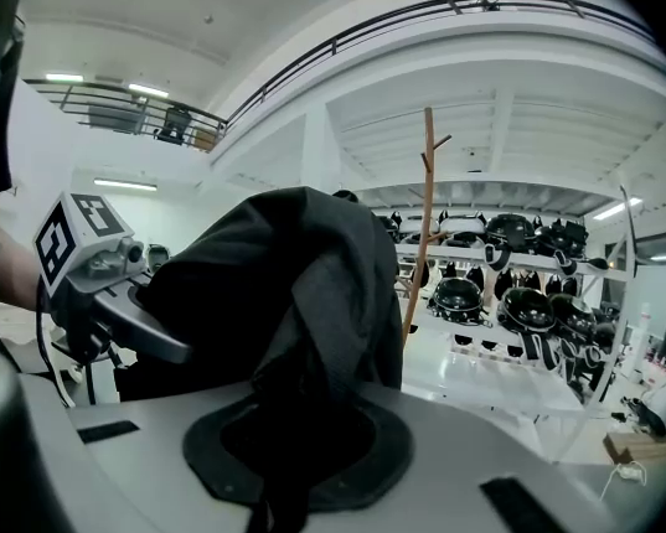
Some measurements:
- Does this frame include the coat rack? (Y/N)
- Y
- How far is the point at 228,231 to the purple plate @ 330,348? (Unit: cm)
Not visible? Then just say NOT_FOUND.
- NOT_FOUND
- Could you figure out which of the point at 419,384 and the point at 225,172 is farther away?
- the point at 225,172
